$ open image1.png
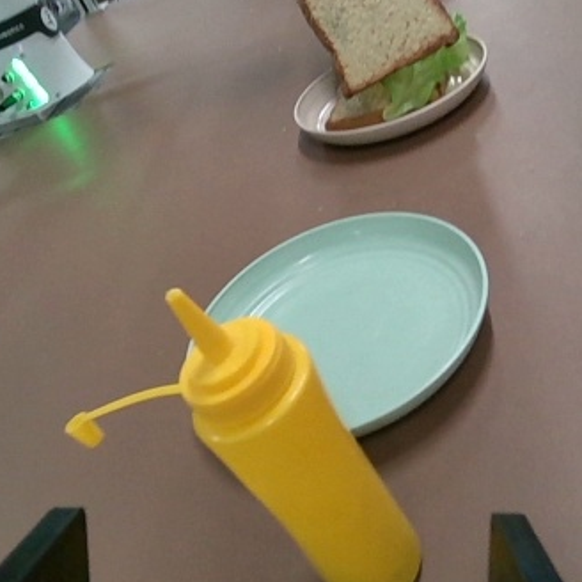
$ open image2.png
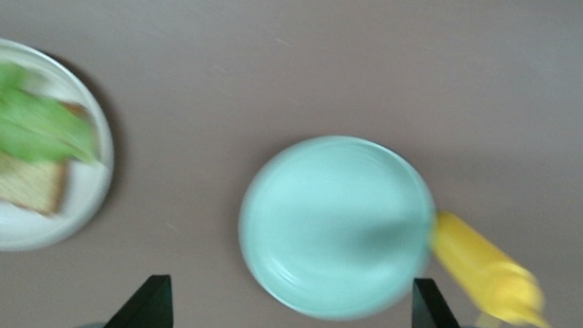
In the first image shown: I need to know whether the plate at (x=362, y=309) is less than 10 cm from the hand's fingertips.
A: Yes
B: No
B
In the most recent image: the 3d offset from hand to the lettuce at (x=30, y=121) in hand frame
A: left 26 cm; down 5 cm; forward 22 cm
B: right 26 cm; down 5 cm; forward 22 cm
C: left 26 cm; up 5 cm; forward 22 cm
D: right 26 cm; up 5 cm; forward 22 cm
C
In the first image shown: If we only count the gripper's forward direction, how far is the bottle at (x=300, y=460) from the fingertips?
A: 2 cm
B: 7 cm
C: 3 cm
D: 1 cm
B
